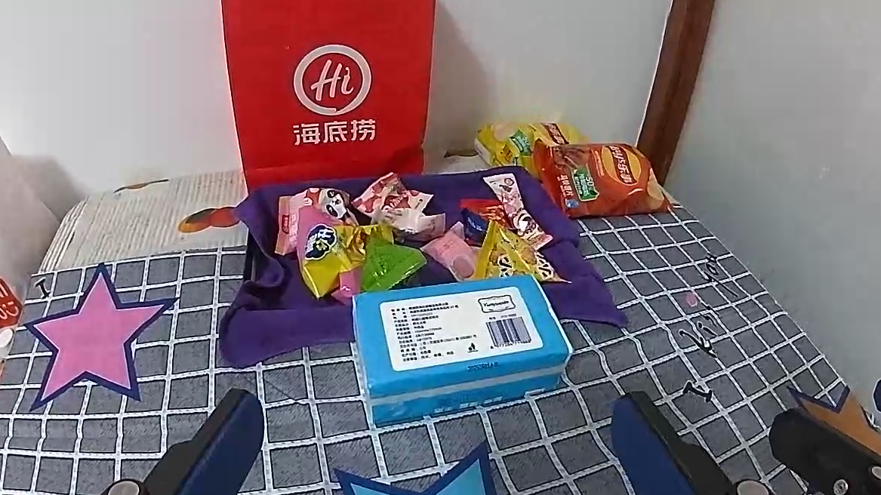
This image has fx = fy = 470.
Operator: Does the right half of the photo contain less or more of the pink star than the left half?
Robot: less
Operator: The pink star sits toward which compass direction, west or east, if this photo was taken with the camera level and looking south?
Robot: east
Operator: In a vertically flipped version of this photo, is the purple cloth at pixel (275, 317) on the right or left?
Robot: left
